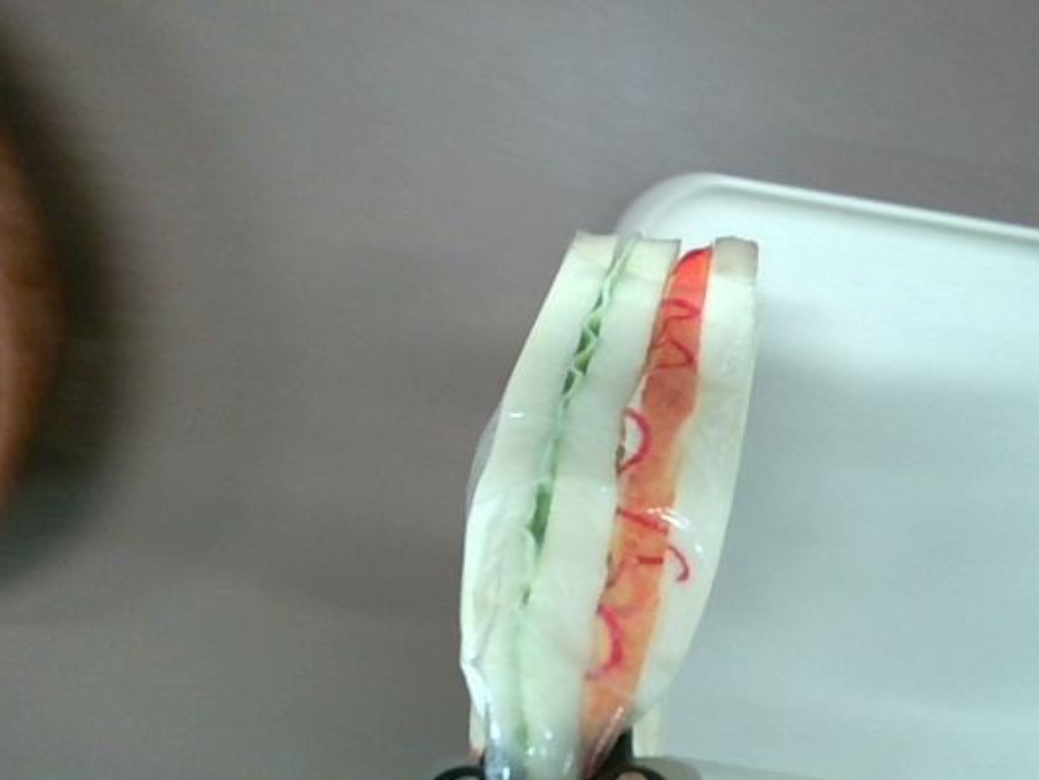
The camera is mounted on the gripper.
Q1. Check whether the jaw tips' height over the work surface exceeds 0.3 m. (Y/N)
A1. N.

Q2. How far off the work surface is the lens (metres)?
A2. 0.297

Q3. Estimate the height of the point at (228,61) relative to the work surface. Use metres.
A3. 0.000

